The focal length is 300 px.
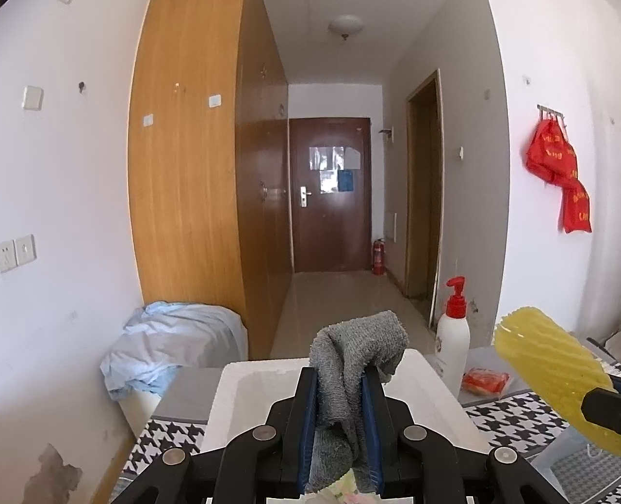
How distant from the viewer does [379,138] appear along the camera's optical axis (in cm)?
361.6

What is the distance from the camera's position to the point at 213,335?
1.166 m

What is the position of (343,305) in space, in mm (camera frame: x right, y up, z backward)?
(311, -501, -2757)

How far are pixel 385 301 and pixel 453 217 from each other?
1.240 meters

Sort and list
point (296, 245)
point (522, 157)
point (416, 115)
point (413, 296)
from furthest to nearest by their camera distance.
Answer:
point (296, 245)
point (413, 296)
point (416, 115)
point (522, 157)

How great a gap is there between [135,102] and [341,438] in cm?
168.3

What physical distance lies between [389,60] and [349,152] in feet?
4.362

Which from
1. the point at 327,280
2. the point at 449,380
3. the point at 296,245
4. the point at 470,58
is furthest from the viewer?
the point at 296,245

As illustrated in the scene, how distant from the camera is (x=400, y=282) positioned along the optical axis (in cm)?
304.9

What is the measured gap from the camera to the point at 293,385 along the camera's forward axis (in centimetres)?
24.0

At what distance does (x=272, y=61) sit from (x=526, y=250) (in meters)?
2.341

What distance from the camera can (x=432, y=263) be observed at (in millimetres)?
2478

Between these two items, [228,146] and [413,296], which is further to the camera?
[413,296]

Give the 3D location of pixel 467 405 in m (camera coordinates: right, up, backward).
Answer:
(0.237, -0.226, -0.361)

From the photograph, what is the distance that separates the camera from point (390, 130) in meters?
3.231

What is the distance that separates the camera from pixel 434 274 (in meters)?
2.261

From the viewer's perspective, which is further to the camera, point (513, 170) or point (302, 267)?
point (302, 267)

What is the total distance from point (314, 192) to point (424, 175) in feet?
5.066

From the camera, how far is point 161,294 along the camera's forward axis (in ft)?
4.635

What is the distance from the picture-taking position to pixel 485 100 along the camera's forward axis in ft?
4.157

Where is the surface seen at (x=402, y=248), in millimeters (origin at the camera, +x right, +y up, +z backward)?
(951, 46, -3012)

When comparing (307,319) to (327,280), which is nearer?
(307,319)

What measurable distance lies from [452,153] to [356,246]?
2239 millimetres
